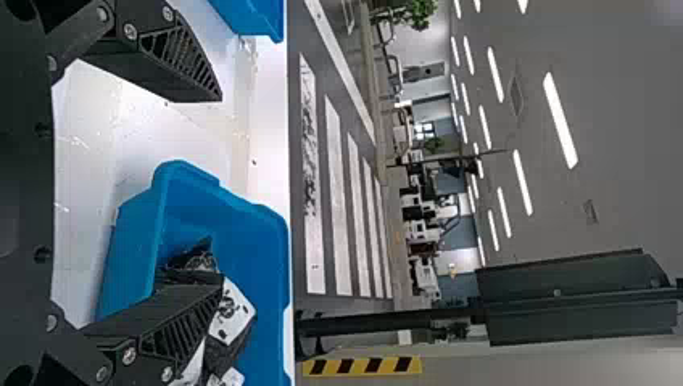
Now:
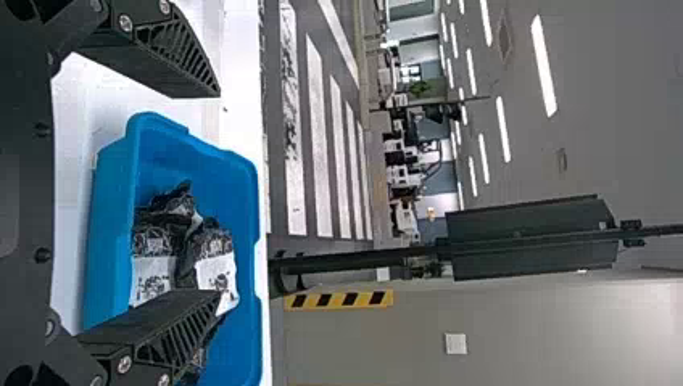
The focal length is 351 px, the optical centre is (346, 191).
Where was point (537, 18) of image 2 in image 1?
[548, 75]
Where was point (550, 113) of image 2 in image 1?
[571, 164]
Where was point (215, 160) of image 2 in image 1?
[243, 214]
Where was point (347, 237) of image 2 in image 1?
[366, 295]
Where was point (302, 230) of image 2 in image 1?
[320, 289]
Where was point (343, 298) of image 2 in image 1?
[366, 364]
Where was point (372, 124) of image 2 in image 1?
[390, 180]
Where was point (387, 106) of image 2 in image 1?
[403, 162]
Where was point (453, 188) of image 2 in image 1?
[473, 243]
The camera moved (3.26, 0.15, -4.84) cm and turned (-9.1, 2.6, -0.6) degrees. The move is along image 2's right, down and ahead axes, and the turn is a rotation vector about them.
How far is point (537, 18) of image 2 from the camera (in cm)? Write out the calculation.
Same point in image 1: (548, 75)
Lens distortion: small
With the camera's turn undone = (548, 75) rotated by (9.1, -2.6, 0.6) degrees = (542, 15)
Disparity in x = 542 - 537 = 5 px, too small to triangulate
Depth ~ 410.6 cm
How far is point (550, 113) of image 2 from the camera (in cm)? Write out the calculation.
Same point in image 1: (571, 164)
Lens distortion: small
With the camera's turn undone = (571, 164) rotated by (9.1, -2.6, 0.6) degrees = (555, 111)
Disparity in x = 555 - 550 = 5 px, too small to triangulate
Depth ~ 415.6 cm
